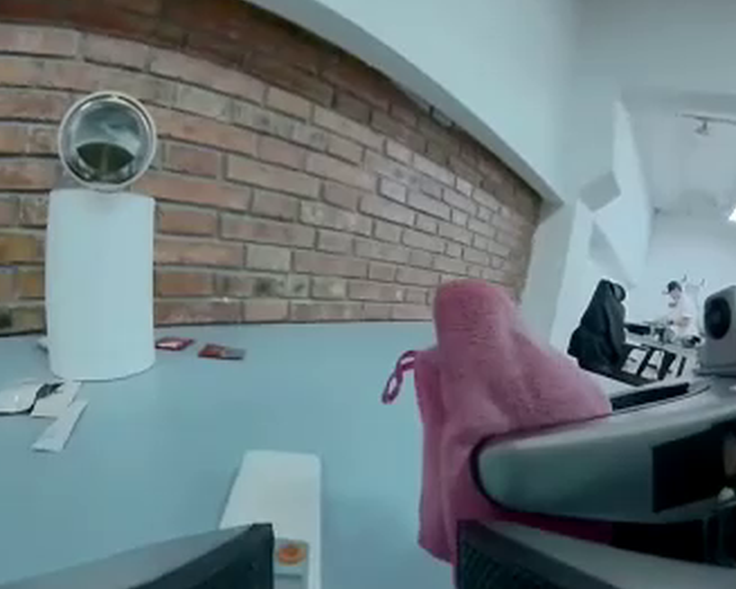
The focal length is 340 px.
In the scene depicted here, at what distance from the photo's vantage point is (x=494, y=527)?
0.240ft

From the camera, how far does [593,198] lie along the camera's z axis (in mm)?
1674

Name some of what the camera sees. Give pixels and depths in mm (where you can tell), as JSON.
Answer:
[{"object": "white remote control", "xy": [275, 554]}, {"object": "pink cloth", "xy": [487, 414], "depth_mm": 106}]

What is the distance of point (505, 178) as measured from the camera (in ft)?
4.653

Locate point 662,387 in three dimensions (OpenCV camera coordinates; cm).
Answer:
(13.0, 3.6, 11.7)

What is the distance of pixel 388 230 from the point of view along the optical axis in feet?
3.238

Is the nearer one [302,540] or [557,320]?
[302,540]

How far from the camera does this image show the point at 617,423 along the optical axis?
7.7 cm

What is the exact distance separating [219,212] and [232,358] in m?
0.328

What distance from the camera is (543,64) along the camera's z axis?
128.6 cm

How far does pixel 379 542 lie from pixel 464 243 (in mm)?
1213

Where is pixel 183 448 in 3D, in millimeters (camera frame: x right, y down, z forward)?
(-153, 122, 239)

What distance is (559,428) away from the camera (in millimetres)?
93

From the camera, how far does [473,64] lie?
3.073ft

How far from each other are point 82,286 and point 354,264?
2.185 feet

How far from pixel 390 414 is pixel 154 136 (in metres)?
0.492

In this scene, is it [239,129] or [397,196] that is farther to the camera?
[397,196]

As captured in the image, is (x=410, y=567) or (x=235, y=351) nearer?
(x=410, y=567)
